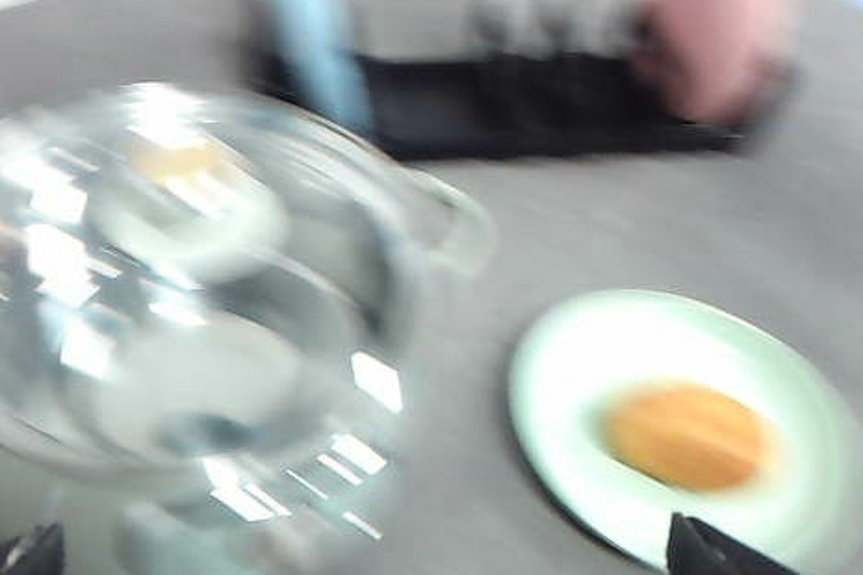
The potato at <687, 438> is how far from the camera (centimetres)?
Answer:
About 47.7 centimetres
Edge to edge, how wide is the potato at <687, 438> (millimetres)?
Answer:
About 62 millimetres
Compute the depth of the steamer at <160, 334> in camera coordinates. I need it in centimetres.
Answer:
About 49.4 centimetres
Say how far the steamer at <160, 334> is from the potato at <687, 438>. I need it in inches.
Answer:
About 12.1 inches
